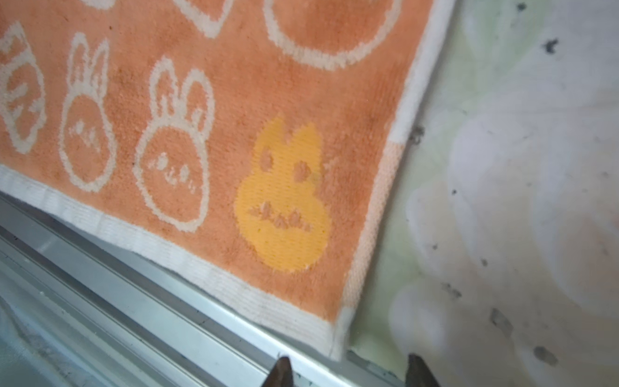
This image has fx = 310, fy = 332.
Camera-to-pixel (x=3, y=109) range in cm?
~21.4cm
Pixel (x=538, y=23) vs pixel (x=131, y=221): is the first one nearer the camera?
yes
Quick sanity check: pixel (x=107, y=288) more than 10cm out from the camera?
yes
